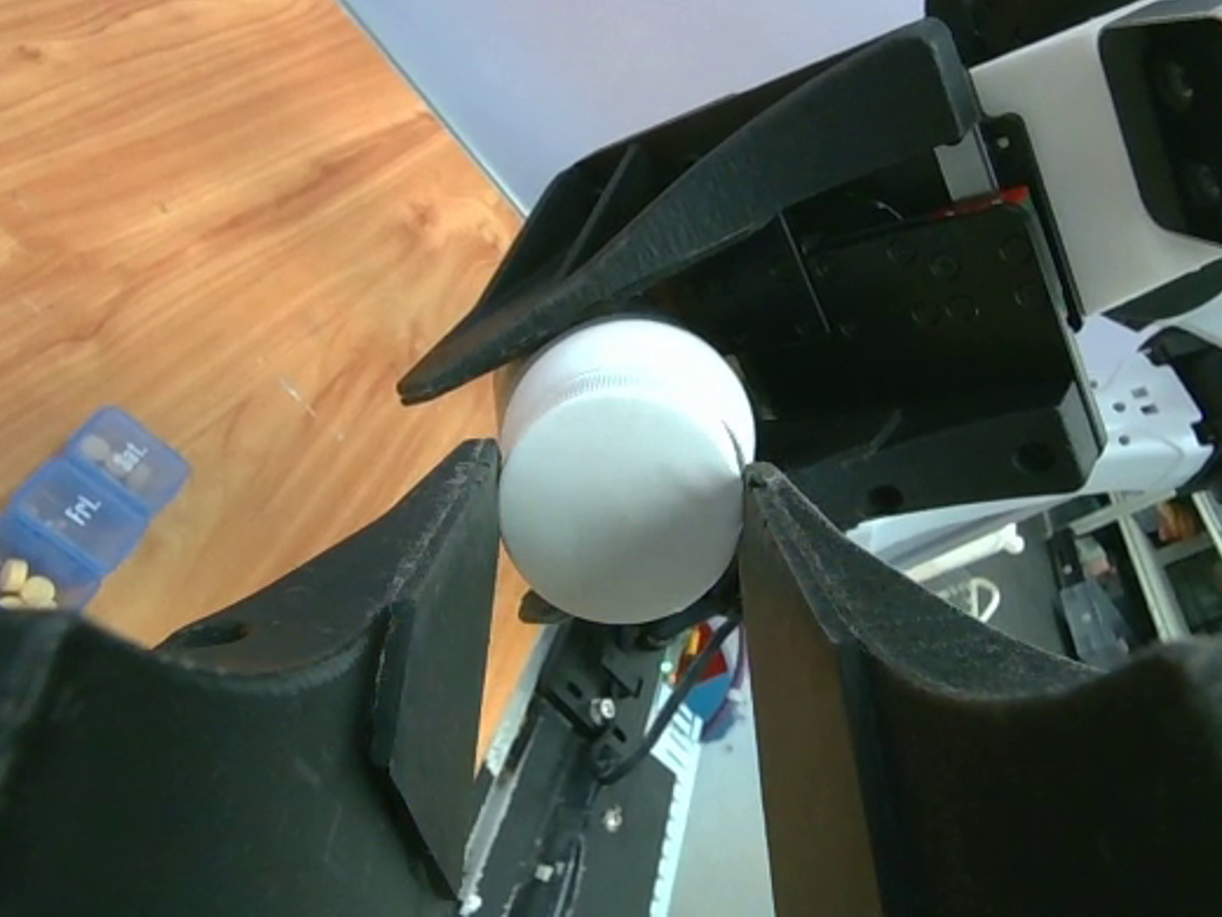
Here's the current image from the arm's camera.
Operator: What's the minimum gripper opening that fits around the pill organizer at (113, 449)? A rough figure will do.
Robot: Around 23 mm across.
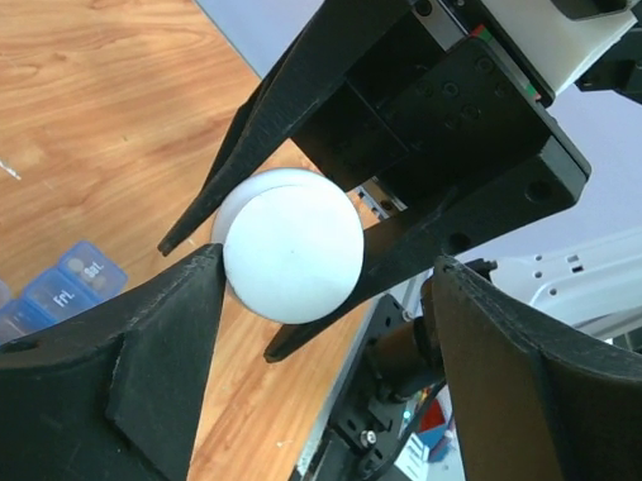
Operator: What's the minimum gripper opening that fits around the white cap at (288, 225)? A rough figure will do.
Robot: Around 40 mm across.
